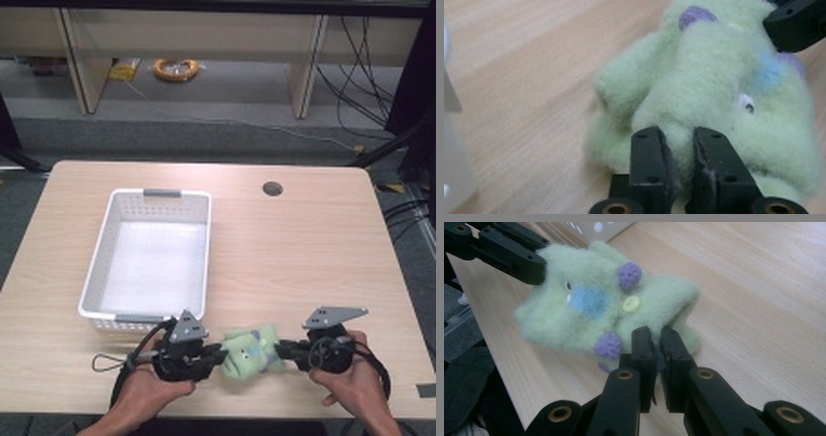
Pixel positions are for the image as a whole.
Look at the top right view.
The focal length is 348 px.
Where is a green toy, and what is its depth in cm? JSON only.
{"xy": [710, 90], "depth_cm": 10.0}
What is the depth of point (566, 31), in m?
0.189
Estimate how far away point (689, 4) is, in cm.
15.3
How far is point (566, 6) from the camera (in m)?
0.198
